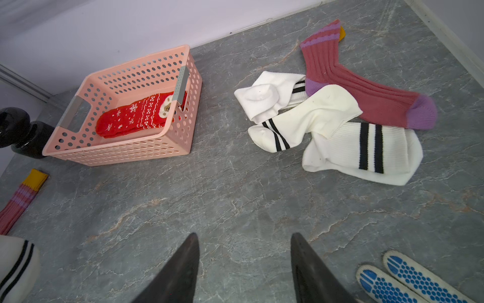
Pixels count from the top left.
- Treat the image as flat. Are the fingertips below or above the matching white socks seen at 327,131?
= below
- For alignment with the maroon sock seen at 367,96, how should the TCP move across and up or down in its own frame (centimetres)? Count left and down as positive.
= -19.9, -3.3
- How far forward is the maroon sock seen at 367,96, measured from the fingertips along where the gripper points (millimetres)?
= 219
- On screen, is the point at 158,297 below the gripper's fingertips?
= yes
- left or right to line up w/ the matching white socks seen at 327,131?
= right
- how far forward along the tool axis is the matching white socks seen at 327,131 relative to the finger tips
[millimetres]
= 179
